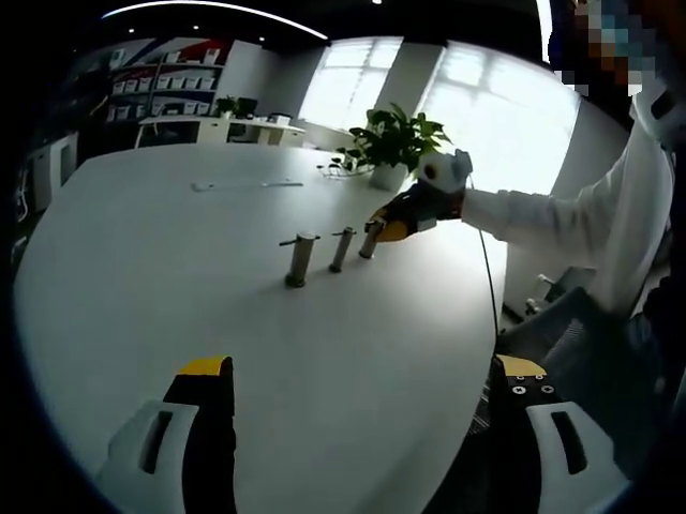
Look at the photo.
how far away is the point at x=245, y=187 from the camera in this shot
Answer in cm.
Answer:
Around 44.6 centimeters.
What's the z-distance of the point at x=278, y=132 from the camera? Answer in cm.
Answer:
Looks like 286.8 centimeters.
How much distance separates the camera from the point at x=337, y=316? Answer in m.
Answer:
0.241 meters, roughly.
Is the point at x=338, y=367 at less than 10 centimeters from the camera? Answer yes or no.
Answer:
No
